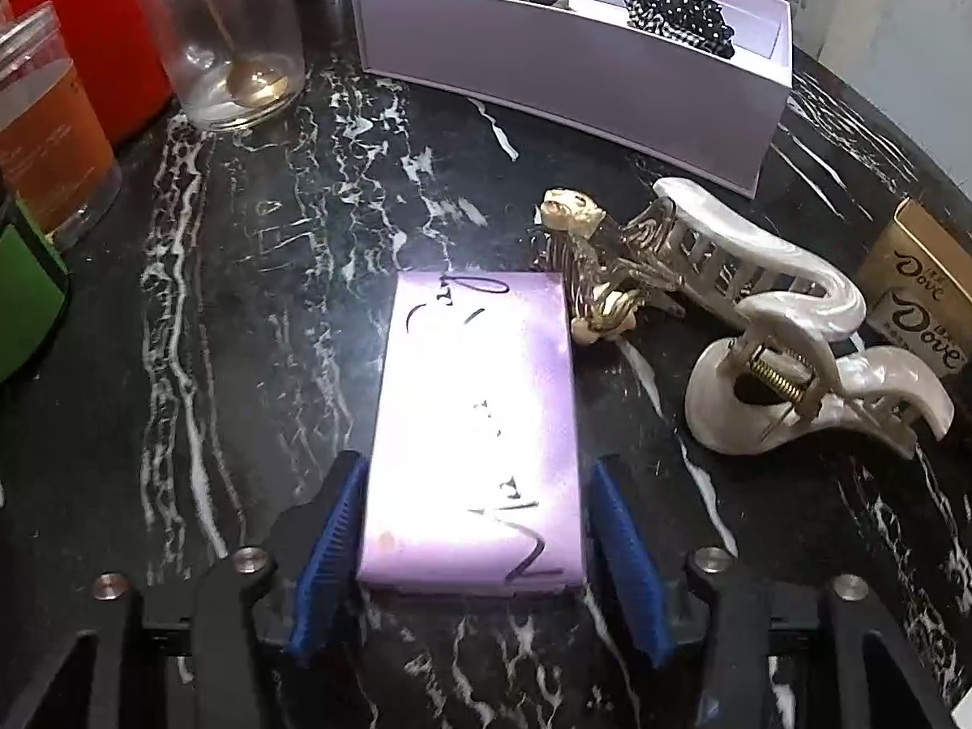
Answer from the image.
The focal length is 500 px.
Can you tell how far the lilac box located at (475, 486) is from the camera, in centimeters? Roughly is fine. I'd say 11 cm.
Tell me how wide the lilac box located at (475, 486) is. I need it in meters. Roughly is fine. That'd be about 0.05 m.
